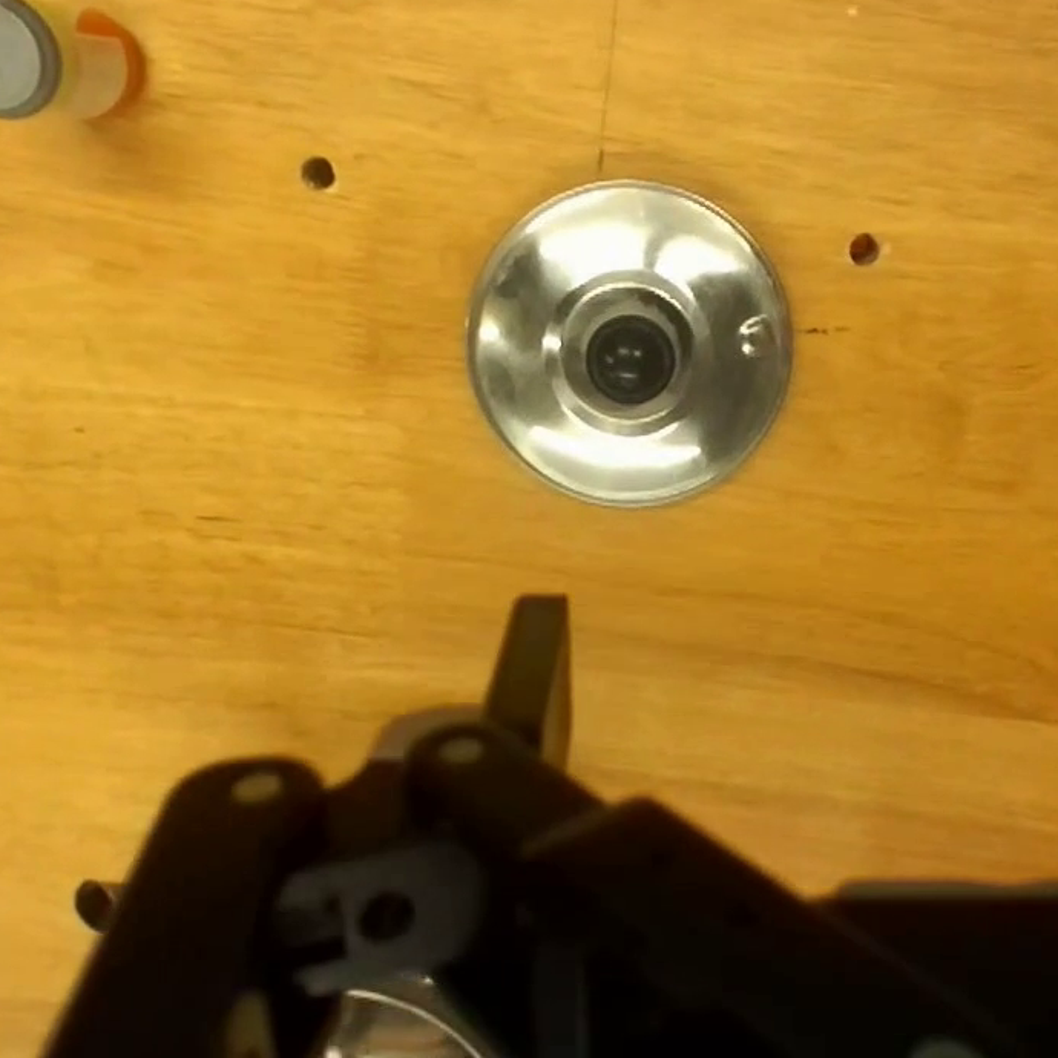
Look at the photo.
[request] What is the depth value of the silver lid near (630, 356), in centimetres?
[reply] 30.8 cm.
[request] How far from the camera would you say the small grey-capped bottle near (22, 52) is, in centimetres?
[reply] 27.3 cm.
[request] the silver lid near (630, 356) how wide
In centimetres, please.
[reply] 9.3 cm.
